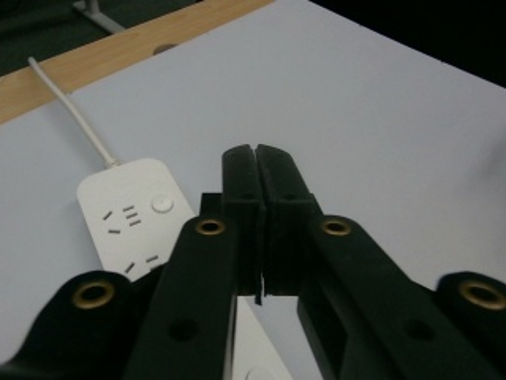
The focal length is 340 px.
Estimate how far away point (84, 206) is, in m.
0.234
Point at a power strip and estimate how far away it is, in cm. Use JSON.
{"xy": [136, 211], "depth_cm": 23.7}
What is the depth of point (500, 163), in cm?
35.1
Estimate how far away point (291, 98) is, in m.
0.385
